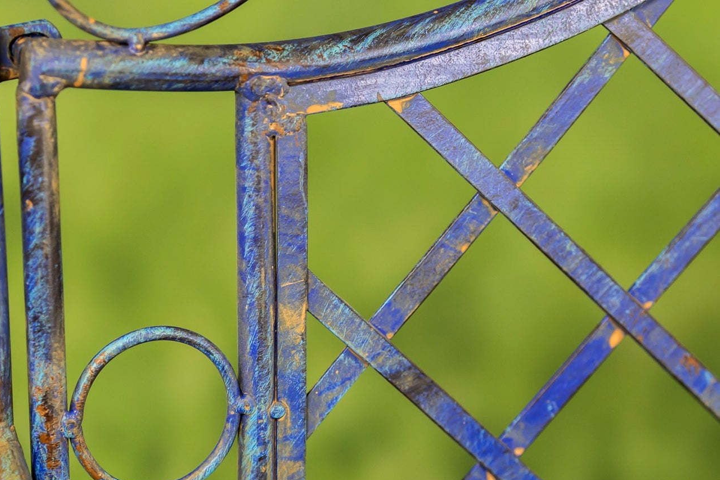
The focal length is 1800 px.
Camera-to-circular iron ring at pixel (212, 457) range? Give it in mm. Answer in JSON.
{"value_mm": 849}
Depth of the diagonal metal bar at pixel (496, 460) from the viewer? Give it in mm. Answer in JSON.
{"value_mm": 908}
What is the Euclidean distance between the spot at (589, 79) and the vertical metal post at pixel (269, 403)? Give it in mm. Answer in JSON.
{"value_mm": 218}
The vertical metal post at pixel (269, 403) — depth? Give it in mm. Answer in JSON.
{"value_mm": 860}
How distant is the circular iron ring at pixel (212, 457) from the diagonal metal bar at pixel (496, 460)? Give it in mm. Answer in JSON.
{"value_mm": 152}
